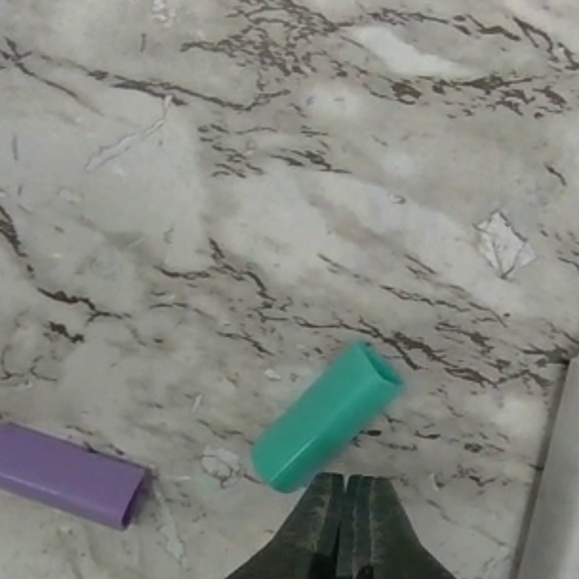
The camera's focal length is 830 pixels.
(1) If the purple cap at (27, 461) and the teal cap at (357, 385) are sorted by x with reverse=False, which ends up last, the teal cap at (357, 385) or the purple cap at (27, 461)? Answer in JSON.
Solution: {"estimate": "the teal cap"}
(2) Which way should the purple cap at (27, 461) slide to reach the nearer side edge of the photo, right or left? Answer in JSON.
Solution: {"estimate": "left"}
